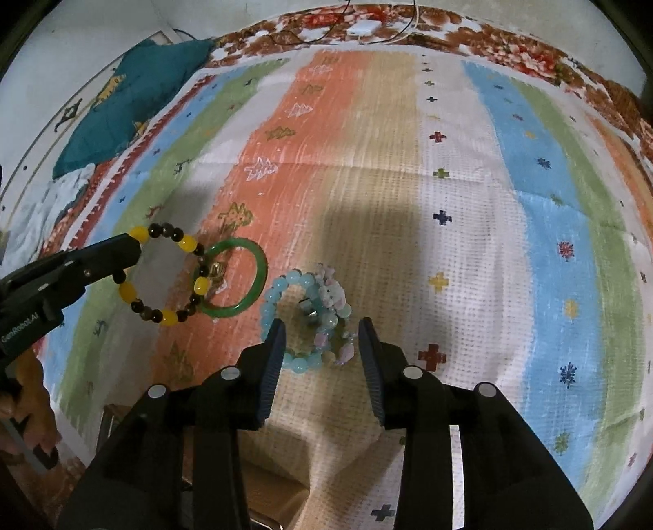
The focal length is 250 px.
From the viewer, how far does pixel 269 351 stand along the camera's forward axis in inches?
3.66

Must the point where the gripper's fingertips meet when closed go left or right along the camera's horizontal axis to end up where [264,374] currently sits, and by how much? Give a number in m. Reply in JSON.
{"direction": "left", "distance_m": 0.022}

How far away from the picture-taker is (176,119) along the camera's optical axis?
40.6 centimetres

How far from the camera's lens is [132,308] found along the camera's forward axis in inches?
5.05

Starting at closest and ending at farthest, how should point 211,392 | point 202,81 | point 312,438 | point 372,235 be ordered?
point 211,392 < point 312,438 < point 372,235 < point 202,81

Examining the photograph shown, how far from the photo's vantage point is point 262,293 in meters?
0.196

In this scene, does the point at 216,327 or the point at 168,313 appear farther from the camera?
the point at 216,327

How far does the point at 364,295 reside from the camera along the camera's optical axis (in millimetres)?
182

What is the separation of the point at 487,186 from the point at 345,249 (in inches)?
6.26

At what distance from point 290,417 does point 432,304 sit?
129mm

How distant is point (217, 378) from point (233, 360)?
0.112m

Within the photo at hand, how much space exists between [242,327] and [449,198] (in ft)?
0.691

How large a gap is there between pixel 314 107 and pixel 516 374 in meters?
0.387

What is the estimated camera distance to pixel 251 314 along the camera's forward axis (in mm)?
190

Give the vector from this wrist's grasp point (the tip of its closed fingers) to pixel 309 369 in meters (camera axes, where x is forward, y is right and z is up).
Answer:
(0.036, -0.012, -0.035)

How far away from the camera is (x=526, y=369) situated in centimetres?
13.0

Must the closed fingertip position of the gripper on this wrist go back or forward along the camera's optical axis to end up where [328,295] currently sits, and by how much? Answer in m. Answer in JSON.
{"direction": "forward", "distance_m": 0.058}

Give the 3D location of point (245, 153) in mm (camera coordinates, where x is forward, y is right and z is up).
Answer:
(282, -101, 144)

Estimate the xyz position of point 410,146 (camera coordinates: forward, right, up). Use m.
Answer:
(0.241, 0.093, 0.132)

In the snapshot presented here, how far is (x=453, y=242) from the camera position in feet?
0.610

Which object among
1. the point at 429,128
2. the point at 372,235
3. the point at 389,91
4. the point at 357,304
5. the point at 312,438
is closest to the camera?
the point at 312,438

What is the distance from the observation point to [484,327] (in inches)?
5.98

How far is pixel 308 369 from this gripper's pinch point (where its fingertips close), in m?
0.052

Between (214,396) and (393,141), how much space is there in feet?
0.924

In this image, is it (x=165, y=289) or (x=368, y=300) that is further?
(x=165, y=289)

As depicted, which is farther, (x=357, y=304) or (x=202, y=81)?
(x=202, y=81)

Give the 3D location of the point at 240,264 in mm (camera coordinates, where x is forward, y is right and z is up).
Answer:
(212, -75, 2)
